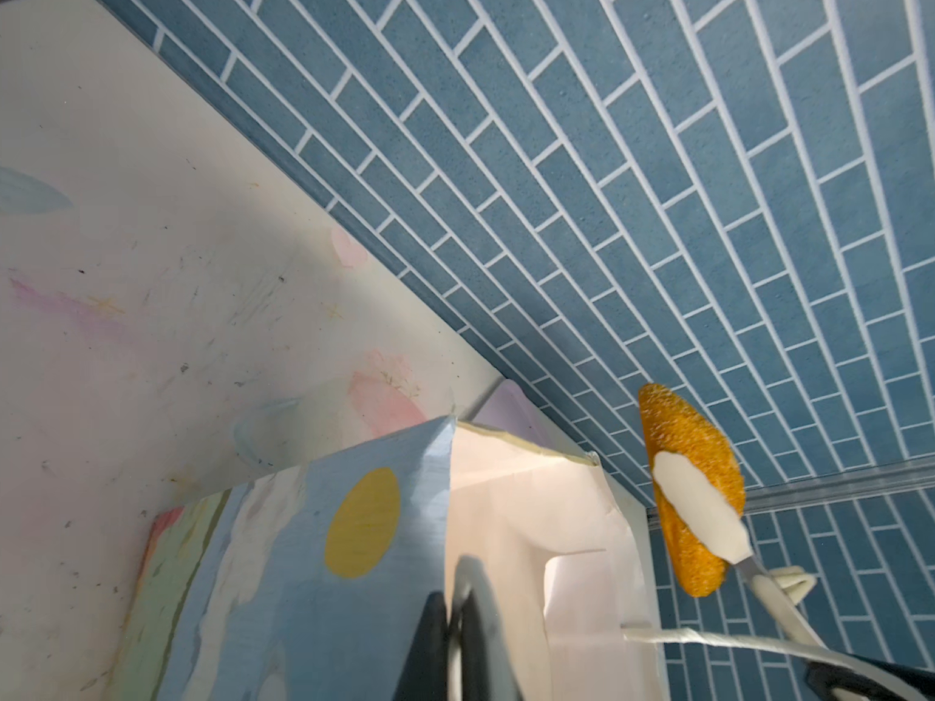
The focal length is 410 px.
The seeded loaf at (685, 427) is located 33.0 centimeters from the end effector's fingertips.
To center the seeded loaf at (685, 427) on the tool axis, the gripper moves 20.5 centimeters to the right and 11.3 centimeters down.
